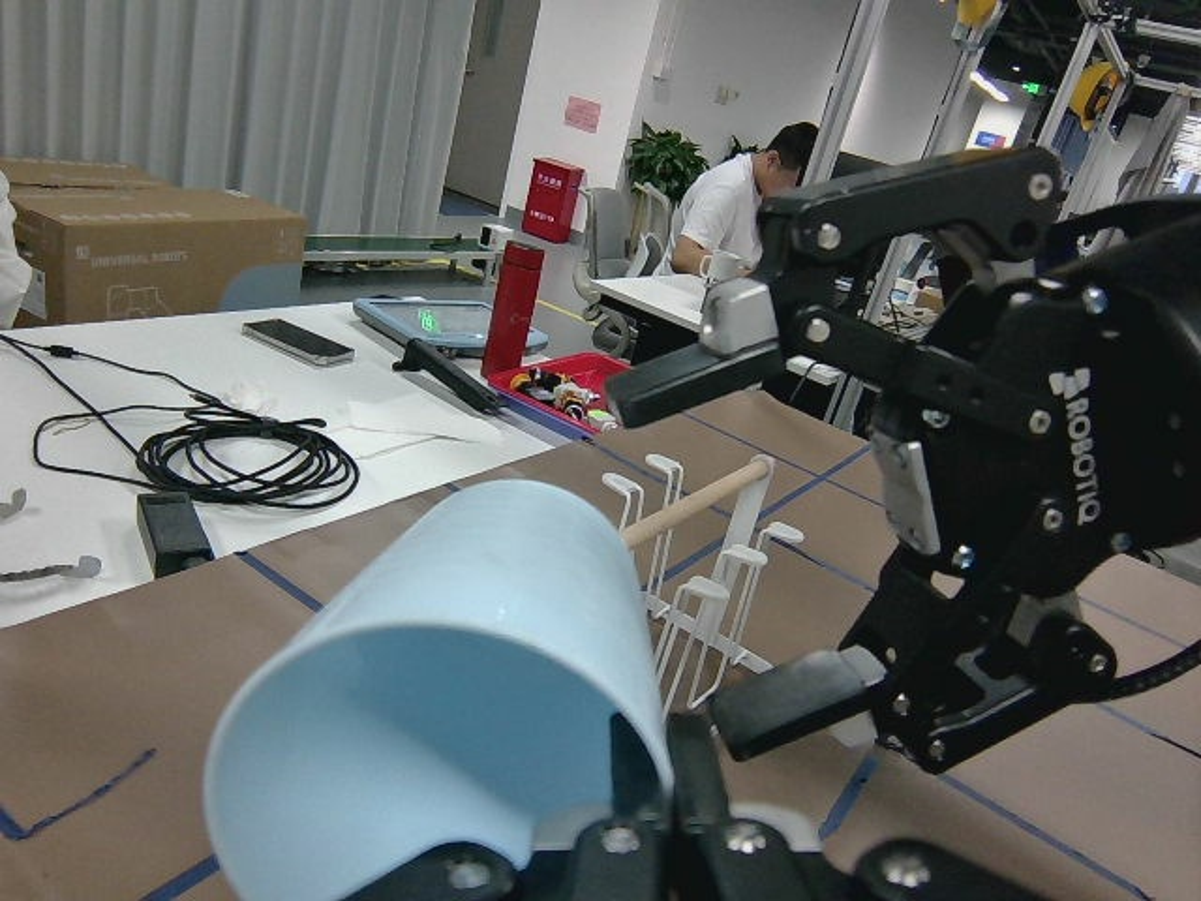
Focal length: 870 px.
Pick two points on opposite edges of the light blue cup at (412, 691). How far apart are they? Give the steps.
Real size ≈ 7.1 cm
Edges: (218, 726), (649, 649)
Size in pixels = sqrt((649 - 218)^2 + (726 - 649)^2) = 438 px
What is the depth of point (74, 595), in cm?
71.9
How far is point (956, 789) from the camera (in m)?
0.660
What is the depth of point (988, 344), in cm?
19.5
